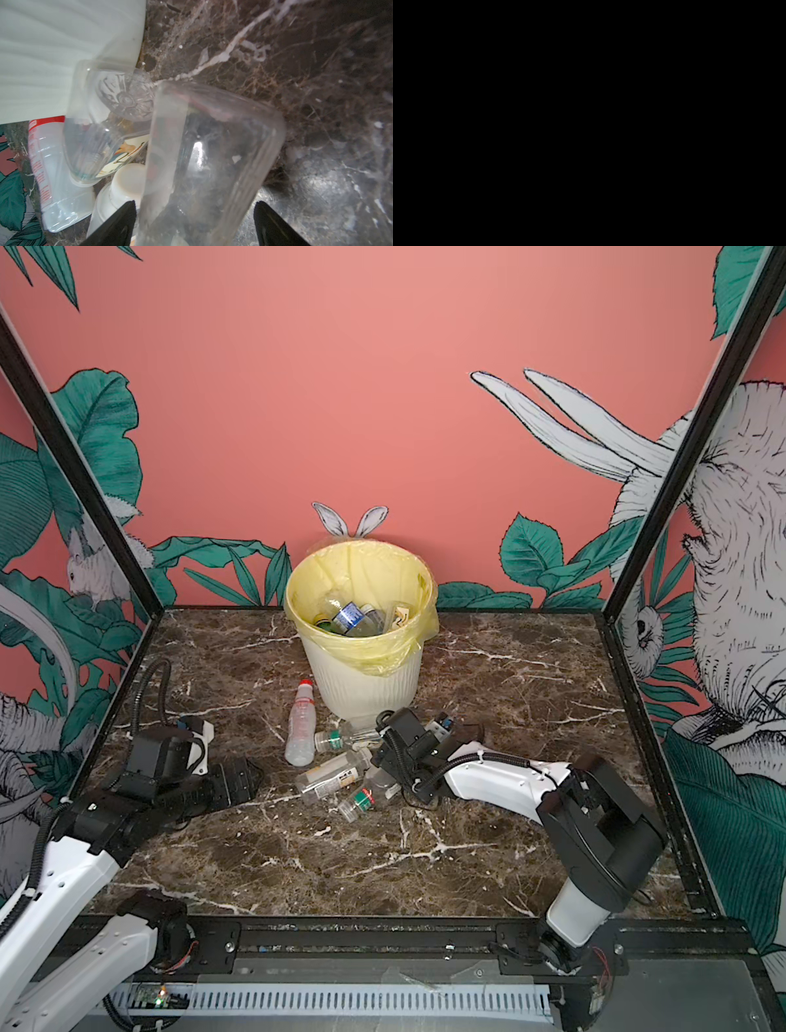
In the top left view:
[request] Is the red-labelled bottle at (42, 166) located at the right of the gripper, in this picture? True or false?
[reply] False.
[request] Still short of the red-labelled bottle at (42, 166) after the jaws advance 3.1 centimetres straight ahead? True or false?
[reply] True.
